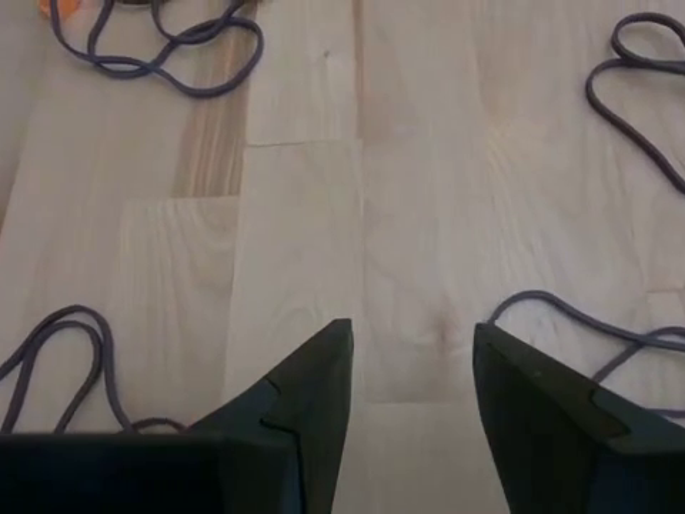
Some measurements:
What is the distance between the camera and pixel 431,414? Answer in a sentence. Seen from the camera, pixel 431,414 lies at a depth of 14.0 cm.
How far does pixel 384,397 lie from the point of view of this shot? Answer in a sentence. Pixel 384,397 has a depth from the camera of 14.4 cm.
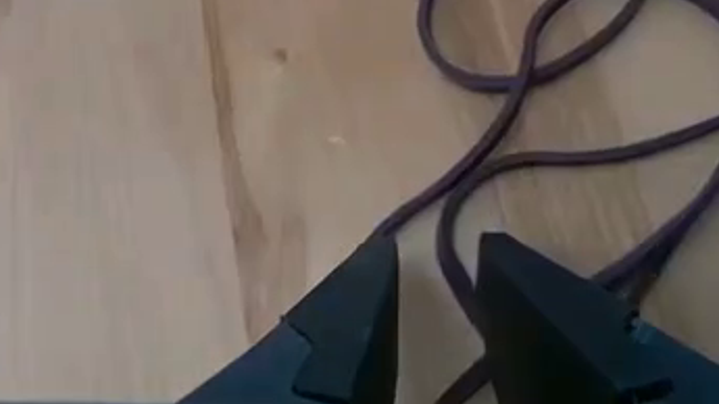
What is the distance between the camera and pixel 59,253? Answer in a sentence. Seen from the camera, pixel 59,253 lies at a depth of 13.3 cm.
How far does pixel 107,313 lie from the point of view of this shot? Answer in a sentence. Pixel 107,313 has a depth from the camera of 12.6 cm.
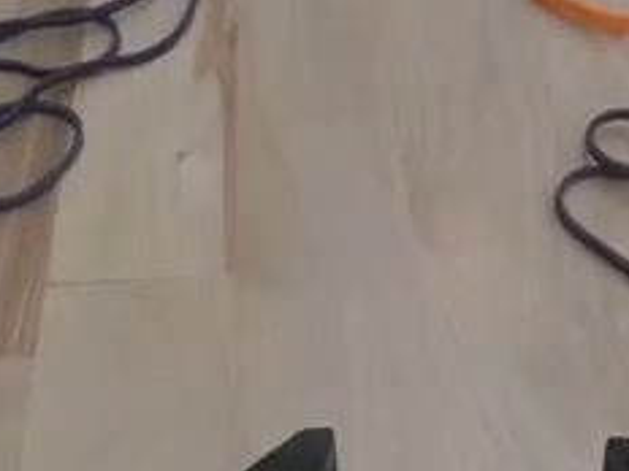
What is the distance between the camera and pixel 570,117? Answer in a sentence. Seen from the camera, pixel 570,117 lies at a depth of 25.7 cm.
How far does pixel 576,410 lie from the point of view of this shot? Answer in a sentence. Pixel 576,410 has a depth from the camera of 19.6 cm.
